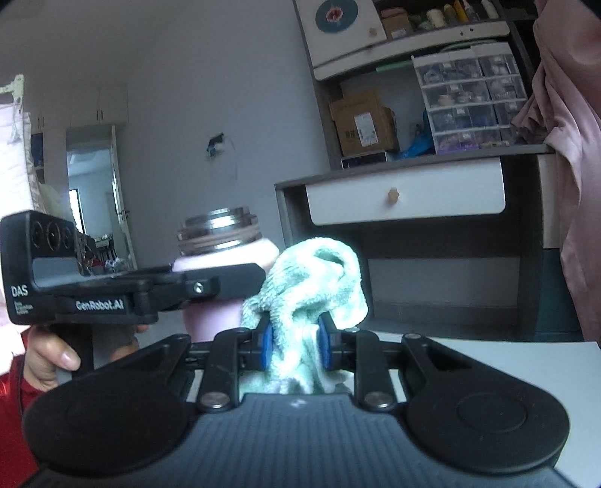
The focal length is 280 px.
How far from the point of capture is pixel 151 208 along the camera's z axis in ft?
9.051

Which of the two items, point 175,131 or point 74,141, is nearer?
point 175,131

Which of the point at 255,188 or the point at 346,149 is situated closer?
the point at 346,149

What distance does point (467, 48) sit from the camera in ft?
2.095

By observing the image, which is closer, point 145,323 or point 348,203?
point 145,323

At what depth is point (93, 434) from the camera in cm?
3.5

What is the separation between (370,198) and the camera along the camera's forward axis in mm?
734

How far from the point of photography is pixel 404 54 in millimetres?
822

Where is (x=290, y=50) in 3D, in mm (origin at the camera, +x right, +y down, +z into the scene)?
(-43, -1192, 1355)

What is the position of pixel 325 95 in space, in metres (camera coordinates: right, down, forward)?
(0.122, -0.714, 1.136)

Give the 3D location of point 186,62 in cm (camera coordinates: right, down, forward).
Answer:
(-97.2, -165.4, 191.1)

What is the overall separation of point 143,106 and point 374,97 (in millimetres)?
2688

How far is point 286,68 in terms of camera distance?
1414 mm

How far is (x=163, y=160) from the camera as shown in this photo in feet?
7.876

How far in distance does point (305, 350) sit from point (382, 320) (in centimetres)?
144.9

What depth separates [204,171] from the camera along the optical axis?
207.1cm

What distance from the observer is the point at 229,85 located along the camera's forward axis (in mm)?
1702

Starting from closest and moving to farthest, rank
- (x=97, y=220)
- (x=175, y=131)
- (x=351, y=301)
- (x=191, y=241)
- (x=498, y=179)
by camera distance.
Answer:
(x=351, y=301), (x=191, y=241), (x=498, y=179), (x=175, y=131), (x=97, y=220)

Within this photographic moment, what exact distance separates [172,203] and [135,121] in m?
1.313

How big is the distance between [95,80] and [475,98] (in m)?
4.044

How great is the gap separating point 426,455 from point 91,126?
3.999 meters

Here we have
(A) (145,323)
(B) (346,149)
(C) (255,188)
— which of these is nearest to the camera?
(A) (145,323)

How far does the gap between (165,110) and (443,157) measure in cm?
255.8
